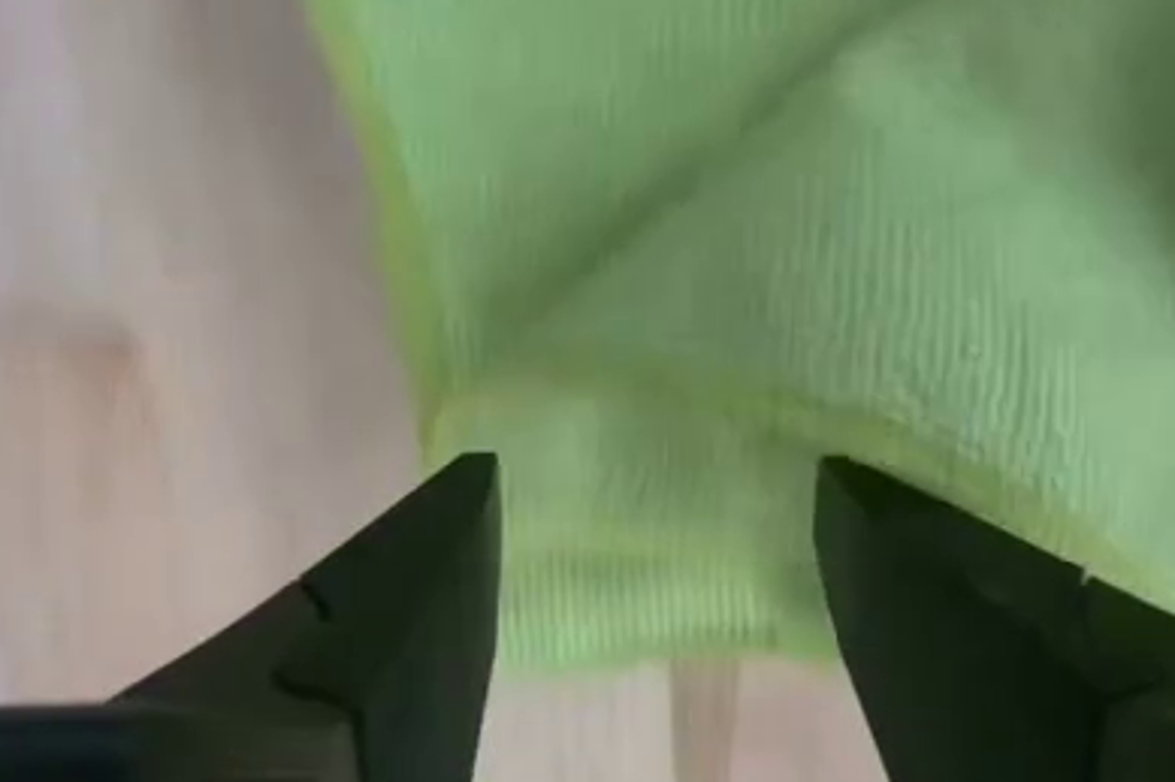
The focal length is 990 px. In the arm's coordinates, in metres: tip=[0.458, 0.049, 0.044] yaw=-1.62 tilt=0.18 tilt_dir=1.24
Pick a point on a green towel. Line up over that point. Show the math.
Green towel: at (962, 122)
Going straight down, the gripper lands at: (697, 440)
Gap right in the picture ~ 0.028 m
Gap up in the picture ~ 0.039 m
Picture right, in the arm's axes = (cos(yaw), sin(yaw)) = (cos(-1.62), sin(-1.62)) = (-0.049, -0.999)
Picture up, in the arm's axes = (-sin(yaw), cos(yaw)) = (0.999, -0.049)
Move = gap right * picture right + gap up * picture up = 0.028 * (-0.049, -0.999) + 0.039 * (0.999, -0.049) = (0.038, -0.030) m
Target = tip + move = (0.458, 0.049) + (0.038, -0.030) = (0.496, 0.019) m
Distance to move = sqrt(0.038**2 + (-0.030)**2) = 0.048 m
Lined up already (within 0.02 m)? 0.048 >= 0.02, so no
